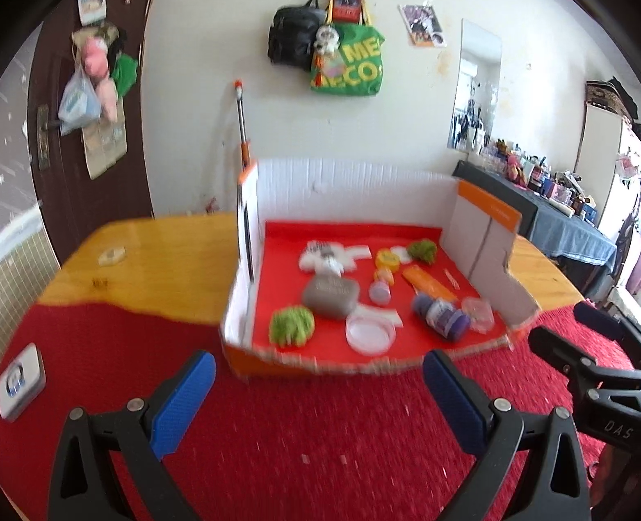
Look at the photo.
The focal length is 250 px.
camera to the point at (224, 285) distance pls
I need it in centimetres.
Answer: 24.9 centimetres
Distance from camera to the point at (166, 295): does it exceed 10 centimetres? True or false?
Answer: true
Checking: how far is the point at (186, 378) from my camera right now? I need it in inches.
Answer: 2.8 inches
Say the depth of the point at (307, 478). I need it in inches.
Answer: 4.2 inches
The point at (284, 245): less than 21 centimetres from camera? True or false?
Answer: false
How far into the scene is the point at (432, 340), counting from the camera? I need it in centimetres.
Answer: 19.9 centimetres
